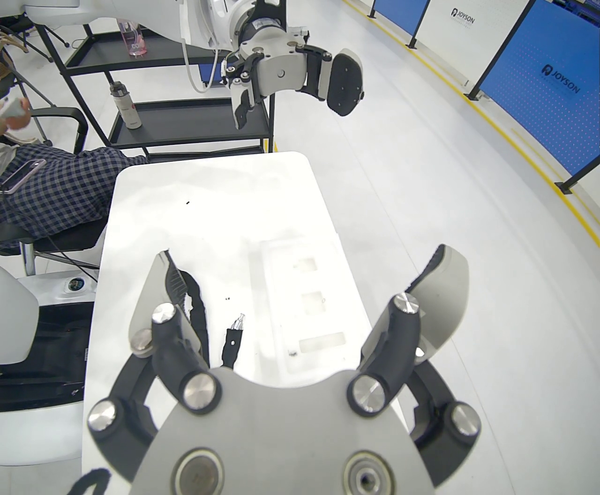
If I'm looking through this camera, how far away is the black shelf cart at pixel (188, 121)?
Somewhere near 112.2 centimetres.
Is the point at (334, 248) nearer the camera than the point at (270, 298) is?
nope
Less than 380 centimetres between the lens and the point at (455, 133)?
yep
Check whether the distance from the camera to the point at (284, 370) exceeds 20 centimetres.
yep
what depth is the point at (428, 374) at
Around 7.6 centimetres.
How far is the point at (76, 46) from where the picture was taken?
The camera is 228.9 centimetres from the point at (76, 46).
What distance separates the black shelf cart at pixel (188, 121) from the point at (463, 68)?
It comes to 320.2 centimetres.
